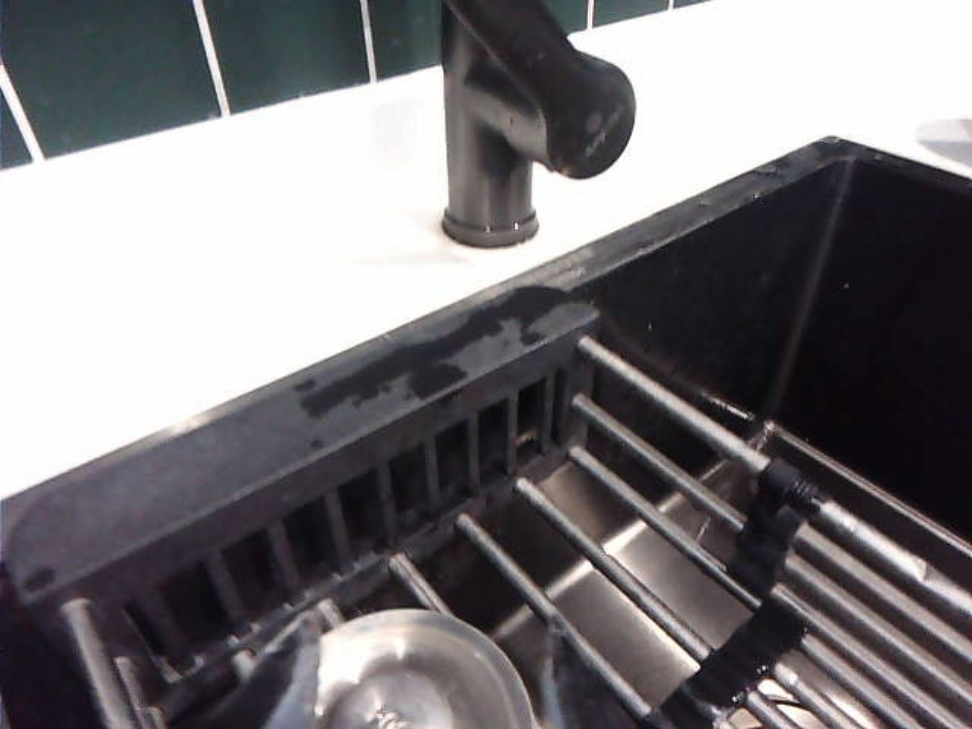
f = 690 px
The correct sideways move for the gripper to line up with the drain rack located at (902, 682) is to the right.
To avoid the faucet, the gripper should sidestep left.
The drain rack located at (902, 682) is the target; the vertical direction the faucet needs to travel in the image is down.
